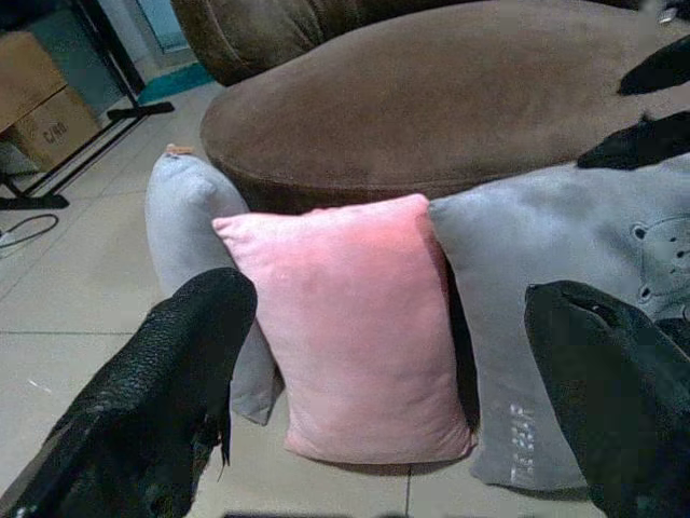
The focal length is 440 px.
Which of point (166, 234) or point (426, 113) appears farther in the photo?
point (166, 234)

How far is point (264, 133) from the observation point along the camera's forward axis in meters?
0.56

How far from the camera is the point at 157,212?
1.897 feet

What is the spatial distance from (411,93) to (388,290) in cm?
23.1

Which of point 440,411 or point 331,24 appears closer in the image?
point 440,411

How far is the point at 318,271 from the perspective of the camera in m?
0.47

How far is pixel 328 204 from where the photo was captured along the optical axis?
519 millimetres

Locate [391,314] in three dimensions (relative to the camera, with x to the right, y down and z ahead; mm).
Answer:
(44, 58, 460)

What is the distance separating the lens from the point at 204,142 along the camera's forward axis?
2.147ft

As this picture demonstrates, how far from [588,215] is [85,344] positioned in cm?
98.5

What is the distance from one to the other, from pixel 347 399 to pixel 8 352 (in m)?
0.90

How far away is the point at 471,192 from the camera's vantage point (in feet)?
1.33

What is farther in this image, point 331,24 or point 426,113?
point 331,24

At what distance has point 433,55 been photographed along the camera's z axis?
0.55 metres

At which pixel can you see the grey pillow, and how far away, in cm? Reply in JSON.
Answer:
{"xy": [501, 313], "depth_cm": 41.5}

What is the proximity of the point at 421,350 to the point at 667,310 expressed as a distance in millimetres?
230

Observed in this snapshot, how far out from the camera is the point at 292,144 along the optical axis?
0.53 meters

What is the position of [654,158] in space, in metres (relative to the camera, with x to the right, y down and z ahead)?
(0.195, -0.065, 0.279)
